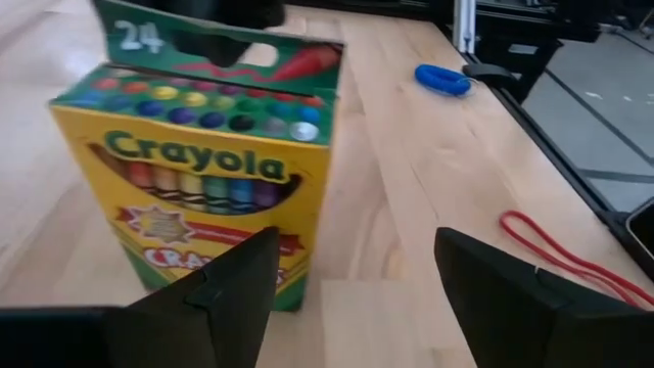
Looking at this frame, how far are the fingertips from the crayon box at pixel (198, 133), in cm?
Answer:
Approximately 6.0 cm.
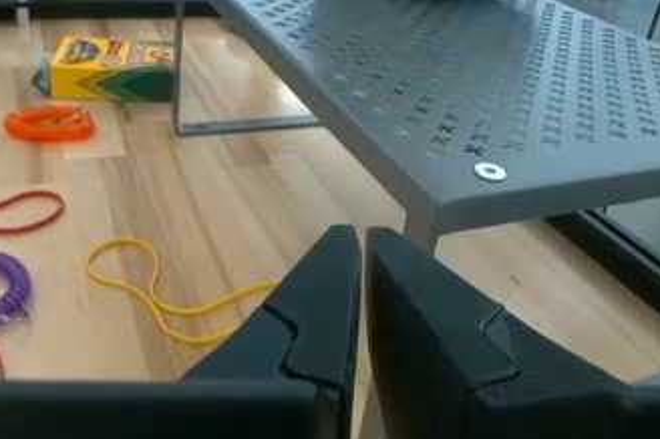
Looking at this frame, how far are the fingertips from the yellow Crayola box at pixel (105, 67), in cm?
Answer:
Approximately 44.9 cm.
